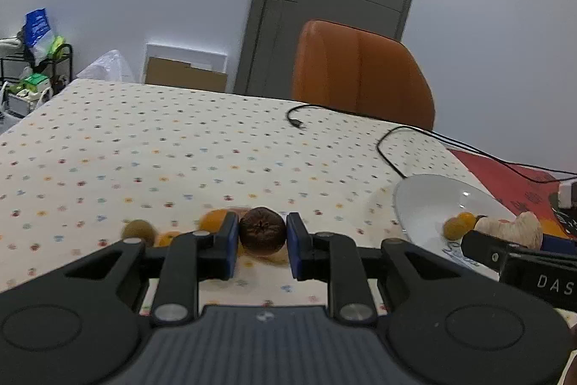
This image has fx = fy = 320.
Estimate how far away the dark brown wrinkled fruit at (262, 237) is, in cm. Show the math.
Physical size ≈ 2.2 cm
Opposite edges: (262, 207), (262, 255)
Apparent size = 255 - 207 = 48 px
Distance = focal length × physical size / apparent size = 320 × 2.2 / 48 = 14.7 cm
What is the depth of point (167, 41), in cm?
162.5
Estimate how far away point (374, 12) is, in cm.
162.1
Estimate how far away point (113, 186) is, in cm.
27.5
